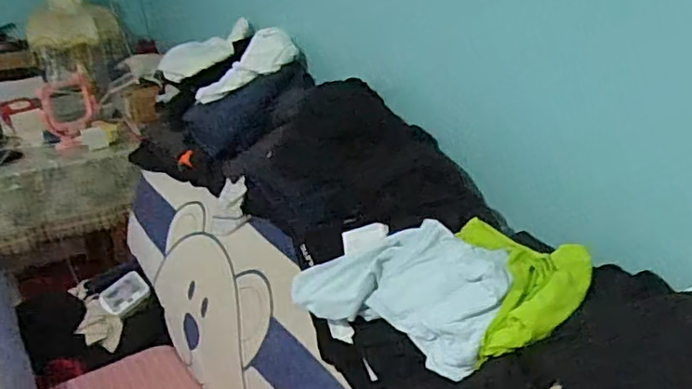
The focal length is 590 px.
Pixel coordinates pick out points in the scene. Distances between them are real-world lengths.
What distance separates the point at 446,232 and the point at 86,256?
1.44m

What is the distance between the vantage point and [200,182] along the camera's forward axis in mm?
1303

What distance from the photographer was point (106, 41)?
1872 millimetres

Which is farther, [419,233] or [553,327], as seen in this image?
[419,233]

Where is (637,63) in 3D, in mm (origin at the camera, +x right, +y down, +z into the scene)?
(350, -157, 713)

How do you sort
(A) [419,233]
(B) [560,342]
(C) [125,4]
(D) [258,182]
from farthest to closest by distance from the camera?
(C) [125,4], (D) [258,182], (A) [419,233], (B) [560,342]

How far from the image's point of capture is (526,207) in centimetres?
83.7

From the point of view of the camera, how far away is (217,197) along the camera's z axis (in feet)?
4.08

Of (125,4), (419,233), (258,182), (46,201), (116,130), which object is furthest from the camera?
(125,4)

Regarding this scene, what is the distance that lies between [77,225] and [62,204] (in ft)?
0.39

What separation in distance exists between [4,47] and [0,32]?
60 millimetres

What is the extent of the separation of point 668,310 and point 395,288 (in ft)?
1.01

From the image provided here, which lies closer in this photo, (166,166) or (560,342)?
(560,342)

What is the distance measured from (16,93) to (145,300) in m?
0.93

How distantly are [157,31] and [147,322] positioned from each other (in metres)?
1.11

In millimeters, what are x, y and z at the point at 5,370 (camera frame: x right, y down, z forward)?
(-618, 320, 1078)

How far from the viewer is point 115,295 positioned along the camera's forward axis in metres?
1.41

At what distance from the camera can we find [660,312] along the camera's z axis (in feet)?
1.81

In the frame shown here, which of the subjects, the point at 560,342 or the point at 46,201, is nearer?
the point at 560,342

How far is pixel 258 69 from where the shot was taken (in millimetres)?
1228

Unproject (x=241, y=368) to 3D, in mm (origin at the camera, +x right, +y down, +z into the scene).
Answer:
(-190, 317, 1080)

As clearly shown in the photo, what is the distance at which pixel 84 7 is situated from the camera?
71.73 inches

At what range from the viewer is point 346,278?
0.79 m
